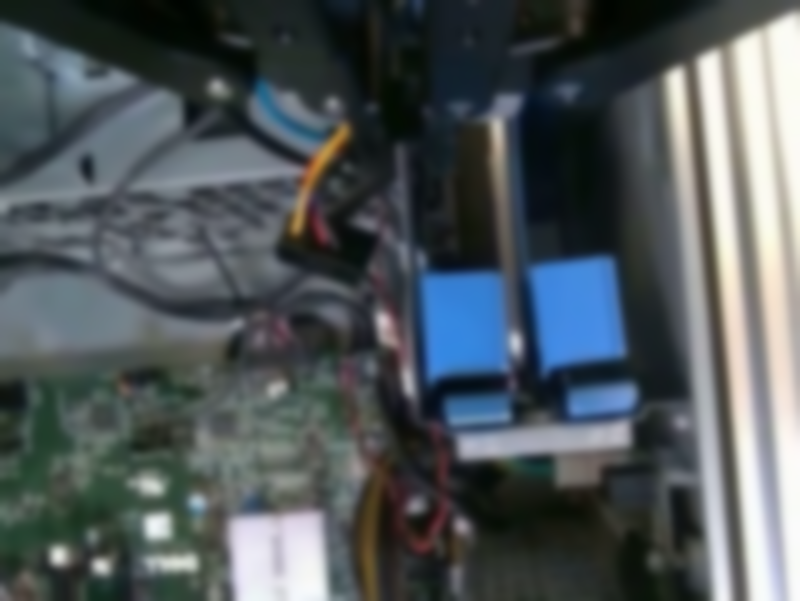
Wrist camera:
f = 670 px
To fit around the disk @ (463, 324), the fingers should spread 21mm.
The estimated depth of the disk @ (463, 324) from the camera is 172mm.
